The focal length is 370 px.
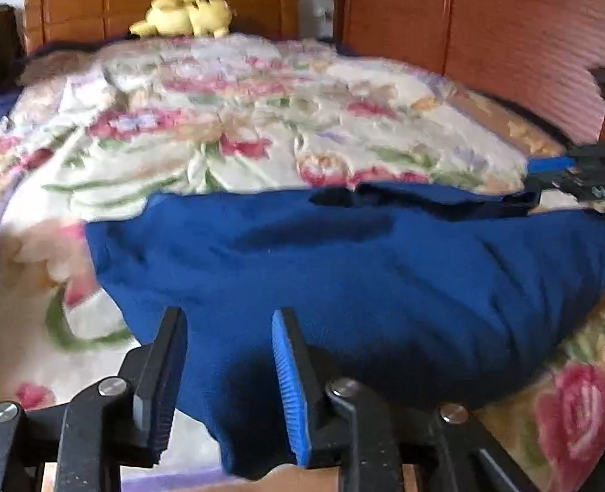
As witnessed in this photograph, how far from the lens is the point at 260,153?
54.9cm

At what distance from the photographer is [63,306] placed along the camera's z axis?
0.26 meters

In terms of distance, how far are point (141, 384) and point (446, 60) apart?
138.6 cm

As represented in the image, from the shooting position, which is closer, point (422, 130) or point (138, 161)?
point (138, 161)

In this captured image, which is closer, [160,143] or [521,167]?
[160,143]

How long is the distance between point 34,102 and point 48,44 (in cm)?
71.7

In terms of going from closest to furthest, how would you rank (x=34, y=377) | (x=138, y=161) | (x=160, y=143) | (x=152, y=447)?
(x=152, y=447)
(x=34, y=377)
(x=138, y=161)
(x=160, y=143)

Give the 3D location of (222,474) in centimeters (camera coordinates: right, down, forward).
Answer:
(-3.9, 13.1, 17.5)

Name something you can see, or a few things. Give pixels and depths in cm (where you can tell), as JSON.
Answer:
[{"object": "floral bed", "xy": [180, 128], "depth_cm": 61.1}, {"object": "blue garment", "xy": [358, 283]}]

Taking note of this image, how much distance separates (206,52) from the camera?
1265 millimetres

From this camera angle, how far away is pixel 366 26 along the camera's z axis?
4.799 ft

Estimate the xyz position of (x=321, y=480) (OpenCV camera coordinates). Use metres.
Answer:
(0.017, 0.131, 0.177)

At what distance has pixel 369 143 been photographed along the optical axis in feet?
2.09

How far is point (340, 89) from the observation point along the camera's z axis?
949 mm

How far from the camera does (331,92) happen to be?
900 millimetres

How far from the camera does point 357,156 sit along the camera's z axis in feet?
1.92

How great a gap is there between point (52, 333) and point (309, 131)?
0.54 meters

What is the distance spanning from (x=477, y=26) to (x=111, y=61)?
1327 mm
